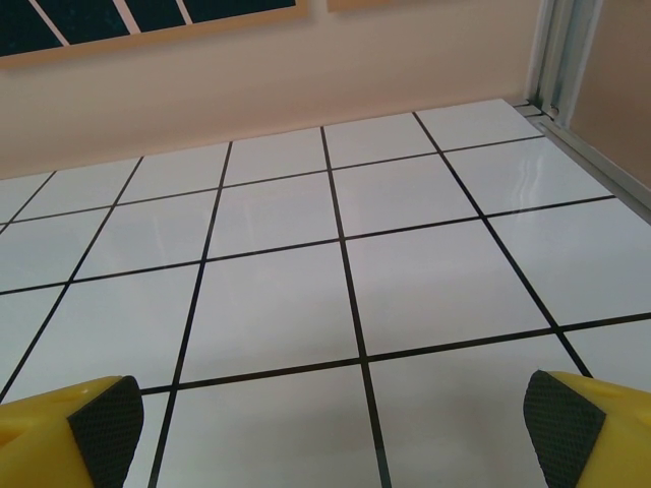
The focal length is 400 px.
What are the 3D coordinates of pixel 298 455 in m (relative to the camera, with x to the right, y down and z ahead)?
(-0.012, 0.091, 0.175)

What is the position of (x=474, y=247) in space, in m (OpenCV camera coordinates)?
(0.097, 0.000, 0.260)

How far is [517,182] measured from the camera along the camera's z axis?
309mm

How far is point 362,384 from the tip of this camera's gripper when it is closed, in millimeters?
110

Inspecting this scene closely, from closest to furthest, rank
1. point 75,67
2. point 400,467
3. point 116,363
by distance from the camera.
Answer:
point 400,467 < point 116,363 < point 75,67

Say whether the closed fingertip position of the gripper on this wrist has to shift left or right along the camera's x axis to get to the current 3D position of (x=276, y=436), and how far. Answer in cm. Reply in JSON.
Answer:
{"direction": "left", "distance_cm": 2.4}

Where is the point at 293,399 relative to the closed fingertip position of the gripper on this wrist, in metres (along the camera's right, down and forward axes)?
(-0.018, 0.039, 0.103)

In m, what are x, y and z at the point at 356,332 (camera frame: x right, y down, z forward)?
(0.017, 0.046, 0.221)

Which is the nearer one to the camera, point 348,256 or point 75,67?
point 348,256

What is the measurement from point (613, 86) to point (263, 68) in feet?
1.089

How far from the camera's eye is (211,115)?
1.460ft

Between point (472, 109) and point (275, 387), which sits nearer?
point (275, 387)

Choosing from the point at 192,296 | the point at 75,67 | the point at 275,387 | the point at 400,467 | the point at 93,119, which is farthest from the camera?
the point at 93,119

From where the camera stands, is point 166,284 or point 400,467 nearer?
point 400,467

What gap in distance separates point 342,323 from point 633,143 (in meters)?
0.292

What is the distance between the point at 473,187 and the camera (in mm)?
311

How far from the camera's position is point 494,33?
1.380ft

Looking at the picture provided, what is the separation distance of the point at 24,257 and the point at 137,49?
233 millimetres

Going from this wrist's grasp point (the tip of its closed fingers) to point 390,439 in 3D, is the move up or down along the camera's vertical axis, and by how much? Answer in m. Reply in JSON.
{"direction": "down", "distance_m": 0.049}

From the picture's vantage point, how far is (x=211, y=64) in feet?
1.372

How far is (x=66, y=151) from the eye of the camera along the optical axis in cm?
45.3

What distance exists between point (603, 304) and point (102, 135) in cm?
49.0

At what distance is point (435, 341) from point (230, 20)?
367 mm

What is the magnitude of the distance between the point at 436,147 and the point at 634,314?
0.698 ft

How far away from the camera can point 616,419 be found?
0.067 metres

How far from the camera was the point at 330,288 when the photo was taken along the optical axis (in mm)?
250

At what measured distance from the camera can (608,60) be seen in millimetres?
357
